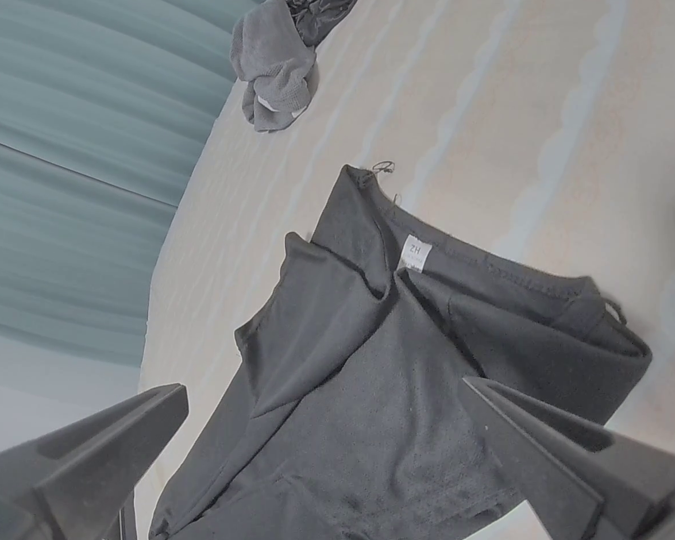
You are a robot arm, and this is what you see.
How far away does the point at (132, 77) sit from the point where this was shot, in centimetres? 105.3 cm
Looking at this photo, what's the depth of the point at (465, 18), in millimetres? 172 mm
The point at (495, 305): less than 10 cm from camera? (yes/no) No
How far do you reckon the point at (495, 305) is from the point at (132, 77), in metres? 1.679 m
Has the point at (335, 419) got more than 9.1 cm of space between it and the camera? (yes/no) Yes
